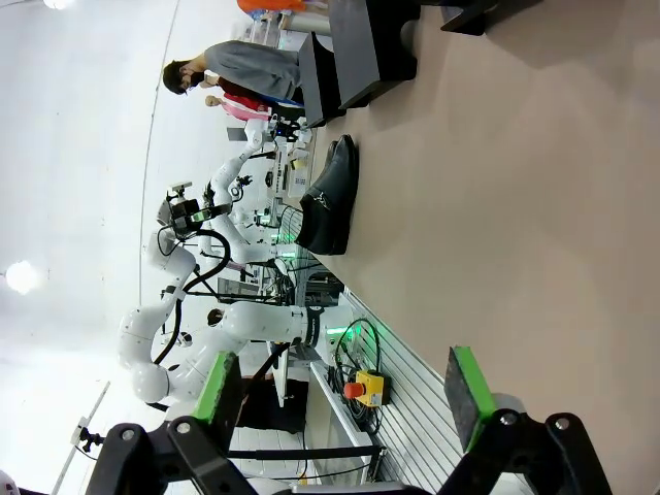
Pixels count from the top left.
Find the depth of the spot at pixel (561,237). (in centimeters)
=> 26.7 centimeters
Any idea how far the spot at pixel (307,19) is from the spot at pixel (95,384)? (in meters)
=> 4.567 meters
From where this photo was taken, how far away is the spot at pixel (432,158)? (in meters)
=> 0.485 meters
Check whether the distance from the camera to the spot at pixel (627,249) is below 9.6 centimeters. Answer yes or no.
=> no
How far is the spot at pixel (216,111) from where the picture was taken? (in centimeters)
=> 496.3 centimeters
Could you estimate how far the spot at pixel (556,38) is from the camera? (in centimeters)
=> 25.7 centimeters
